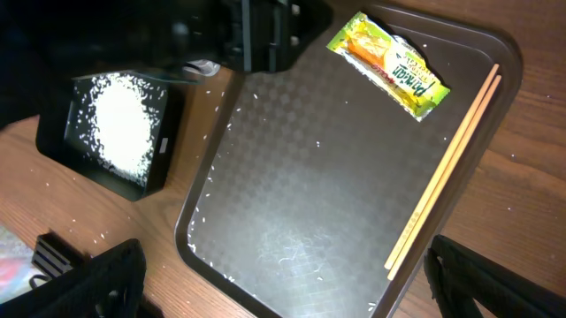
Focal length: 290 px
Is the breadth of the green-yellow wrapper smaller than 1 inch? Answer yes or no.
No
Figure out the length of the green-yellow wrapper. Give it in inches.
~5.2 inches
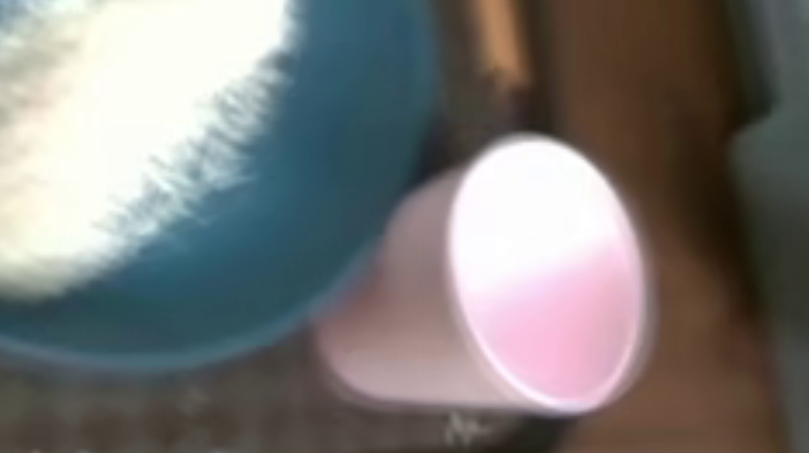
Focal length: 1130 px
Is the breadth of the pink cup smaller than 5 inches? Answer yes or no.
Yes
